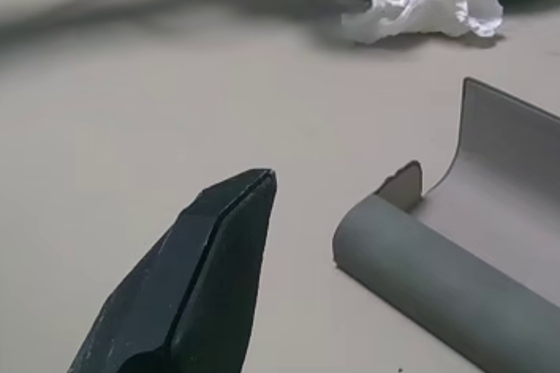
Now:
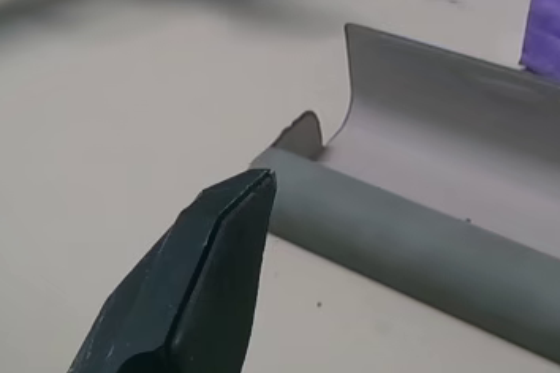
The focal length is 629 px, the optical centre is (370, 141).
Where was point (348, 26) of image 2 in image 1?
[467, 80]
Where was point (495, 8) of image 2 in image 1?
out of view
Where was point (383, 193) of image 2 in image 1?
[483, 265]
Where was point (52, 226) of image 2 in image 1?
[150, 239]
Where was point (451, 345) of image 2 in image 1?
out of view
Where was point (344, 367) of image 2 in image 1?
out of view
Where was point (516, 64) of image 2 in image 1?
out of view
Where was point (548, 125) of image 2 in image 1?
out of view
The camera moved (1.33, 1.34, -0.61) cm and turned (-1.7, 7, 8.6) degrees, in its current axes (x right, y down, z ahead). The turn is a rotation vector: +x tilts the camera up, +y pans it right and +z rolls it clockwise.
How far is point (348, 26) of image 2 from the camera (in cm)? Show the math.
Match in image 1: (467, 80)
Lens distortion: small
Corrected for the turn = (467, 80) rotated by (1.7, -7, -8.6) degrees = (378, 54)
Shift in x = 378 - 348 = 30 px
Pixels from centre = 378 - 370 = 8 px
Depth = (focal length * move right - pixels from centre * move ahead) / shift = (629 * 1.33 - 8 * (-0.61)) / 30 = (836.57 - (-4.88)) / 30 = 841.45 / 30 = 28.0 cm
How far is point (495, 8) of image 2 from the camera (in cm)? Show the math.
Match in image 1: out of view, so can't triangulate
Depth ≈ 41.3 cm
